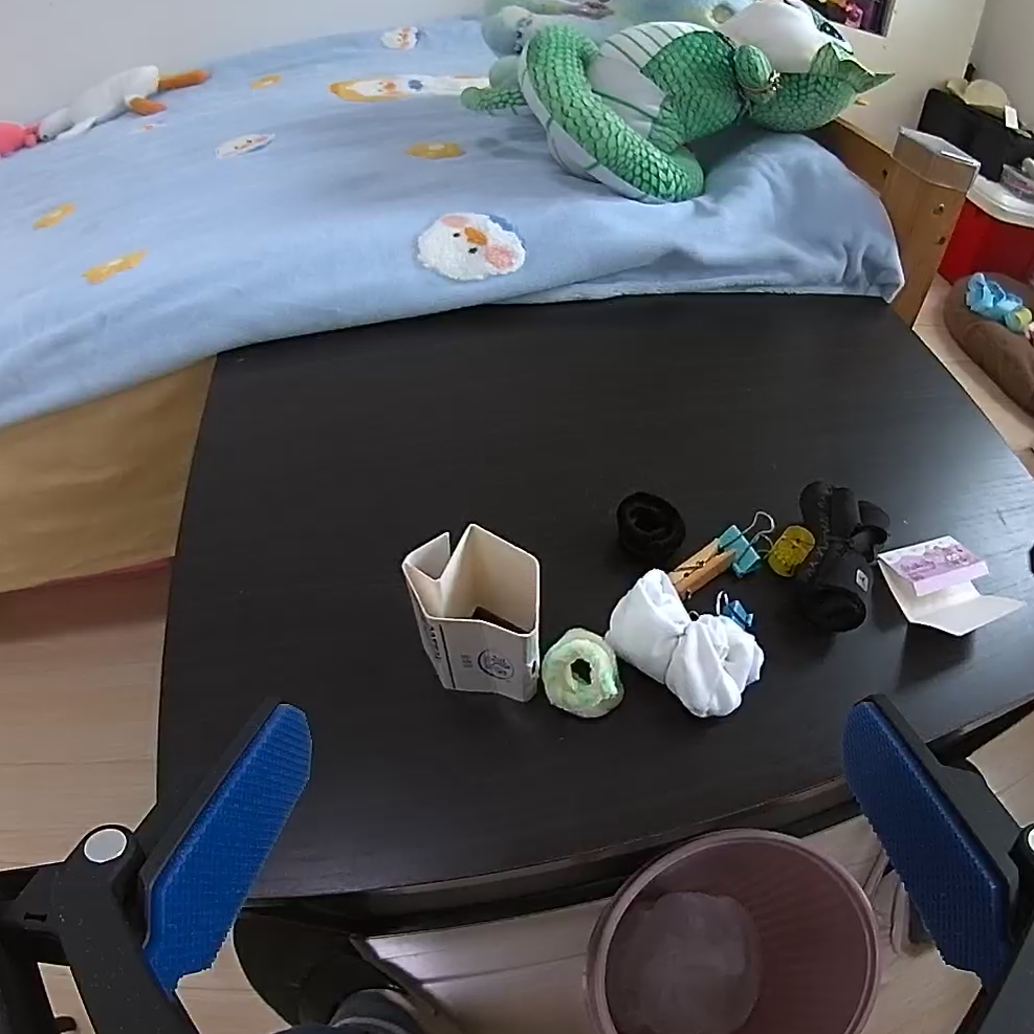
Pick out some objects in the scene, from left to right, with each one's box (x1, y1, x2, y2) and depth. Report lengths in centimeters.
open cardboard box: [402, 525, 540, 701]; 27.0 cm
green tape roll: [541, 628, 623, 719]; 28.2 cm
white cloth: [606, 571, 764, 718]; 26.6 cm
black tape roll: [616, 491, 686, 569]; 34.5 cm
wooden clothespin: [669, 538, 735, 598]; 32.6 cm
teal binder clip: [717, 511, 775, 577]; 33.7 cm
yellow round object: [767, 525, 815, 578]; 33.5 cm
black strap: [794, 481, 889, 633]; 29.8 cm

